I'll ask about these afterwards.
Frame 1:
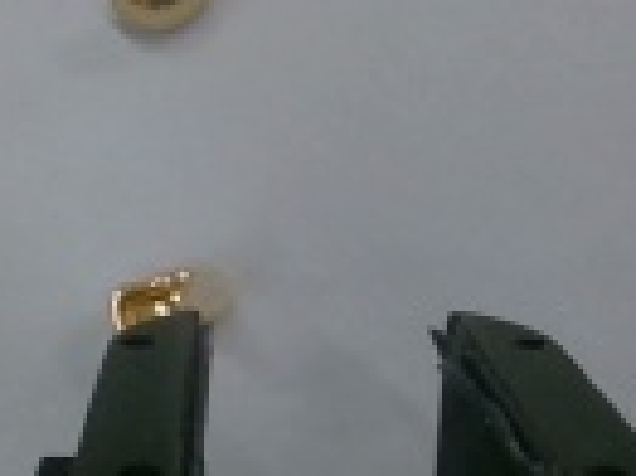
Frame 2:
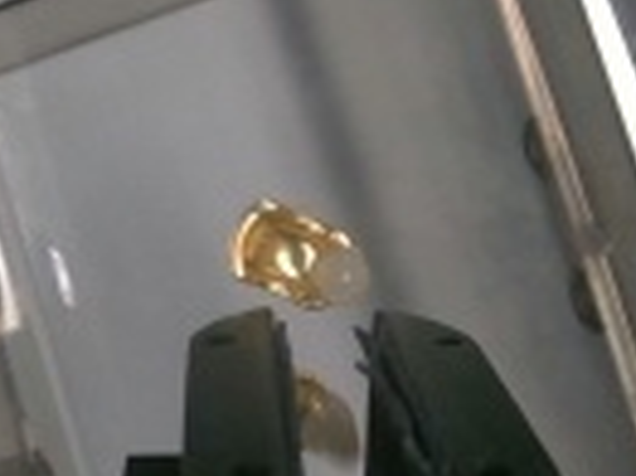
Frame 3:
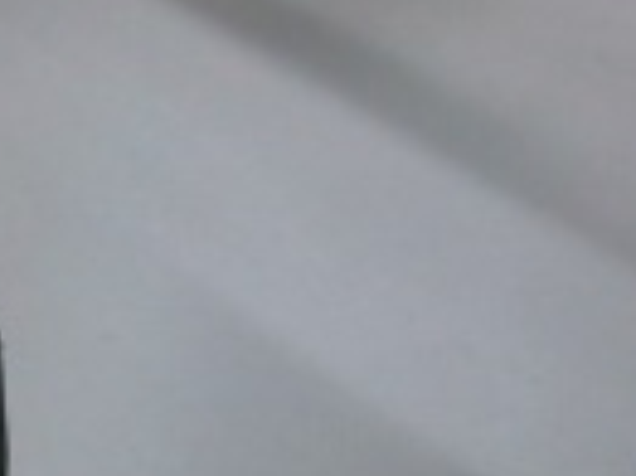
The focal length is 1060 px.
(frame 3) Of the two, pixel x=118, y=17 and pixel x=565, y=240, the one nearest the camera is pixel x=565, y=240.
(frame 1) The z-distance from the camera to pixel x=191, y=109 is 14.3 centimetres.
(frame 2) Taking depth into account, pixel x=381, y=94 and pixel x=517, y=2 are 2.8 centimetres apart.
